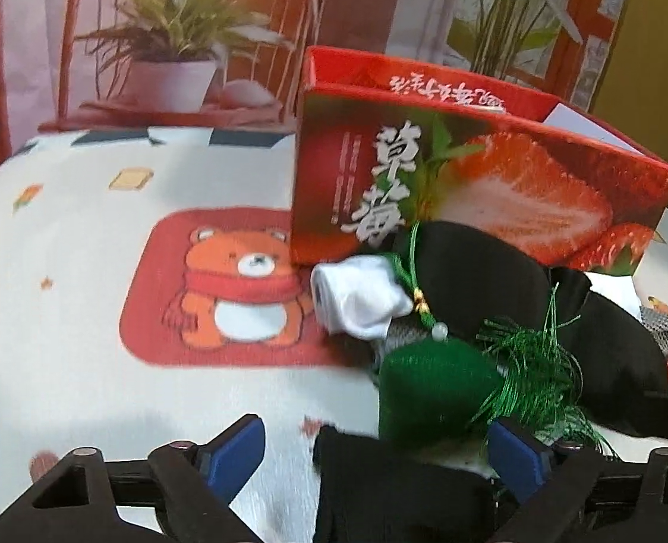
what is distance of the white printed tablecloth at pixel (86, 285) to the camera 0.271 metres
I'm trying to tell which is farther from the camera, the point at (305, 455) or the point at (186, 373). the point at (186, 373)
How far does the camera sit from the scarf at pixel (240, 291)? 0.284 metres
